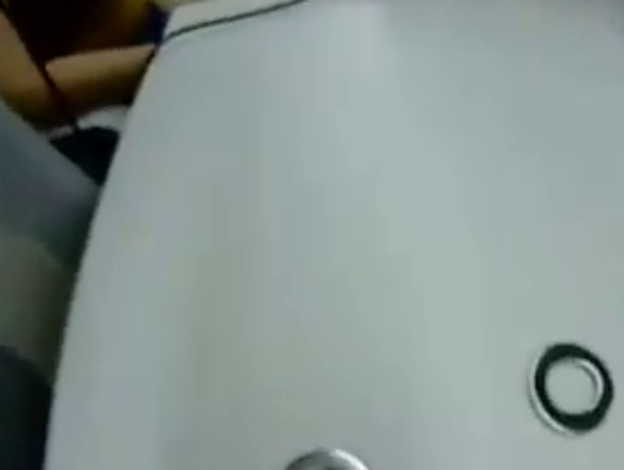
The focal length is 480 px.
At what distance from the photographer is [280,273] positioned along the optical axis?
0.199m

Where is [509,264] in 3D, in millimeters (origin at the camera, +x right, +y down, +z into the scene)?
(83, 11, 191)

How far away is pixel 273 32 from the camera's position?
0.341 metres

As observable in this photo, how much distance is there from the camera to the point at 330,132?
255 mm

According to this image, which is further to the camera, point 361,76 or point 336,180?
point 361,76

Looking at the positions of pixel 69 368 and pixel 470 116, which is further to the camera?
pixel 470 116

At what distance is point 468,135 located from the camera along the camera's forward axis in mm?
245

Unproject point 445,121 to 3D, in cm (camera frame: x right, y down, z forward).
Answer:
(7.3, -6.4, 25.4)

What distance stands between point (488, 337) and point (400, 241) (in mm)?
56

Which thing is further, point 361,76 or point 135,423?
point 361,76

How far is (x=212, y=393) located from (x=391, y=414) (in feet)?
0.215

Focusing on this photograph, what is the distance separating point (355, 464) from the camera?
145 millimetres

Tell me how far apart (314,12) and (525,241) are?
0.259 m

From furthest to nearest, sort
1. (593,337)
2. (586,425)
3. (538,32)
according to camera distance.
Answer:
1. (538,32)
2. (593,337)
3. (586,425)

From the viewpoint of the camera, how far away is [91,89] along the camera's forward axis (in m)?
0.494

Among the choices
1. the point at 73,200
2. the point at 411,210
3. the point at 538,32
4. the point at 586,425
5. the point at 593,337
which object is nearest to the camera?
the point at 586,425

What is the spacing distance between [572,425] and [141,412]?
6.27 inches

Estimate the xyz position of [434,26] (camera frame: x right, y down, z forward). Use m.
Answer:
(0.090, -0.158, 0.330)

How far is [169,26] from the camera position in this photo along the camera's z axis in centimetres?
37.9

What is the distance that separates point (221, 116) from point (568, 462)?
0.247 m

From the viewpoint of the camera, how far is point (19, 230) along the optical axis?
8.60 inches

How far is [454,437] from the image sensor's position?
0.148 m

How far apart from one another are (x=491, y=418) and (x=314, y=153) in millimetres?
154
